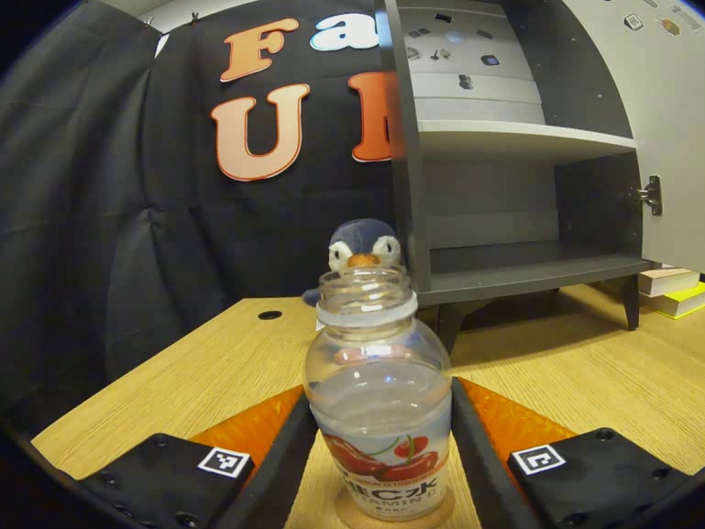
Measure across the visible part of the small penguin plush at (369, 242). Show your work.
Actual span ≈ 9.0 cm
Edges: (328, 247), (396, 240)
Span in the image = √((396 - 328)² + (247 - 240)²) = 68 px
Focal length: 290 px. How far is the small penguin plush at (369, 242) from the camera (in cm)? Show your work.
Distance from the camera = focal length · actual span / span in the image = 290 · 9.0 / 68 = 38.4 cm
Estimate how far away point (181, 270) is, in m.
0.768
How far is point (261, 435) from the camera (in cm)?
8.7
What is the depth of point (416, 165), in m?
0.295
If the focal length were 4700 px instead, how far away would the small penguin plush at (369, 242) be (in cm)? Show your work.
Distance from the camera = focal length · actual span / span in the image = 4700 · 9.0 / 68 = 622.1 cm
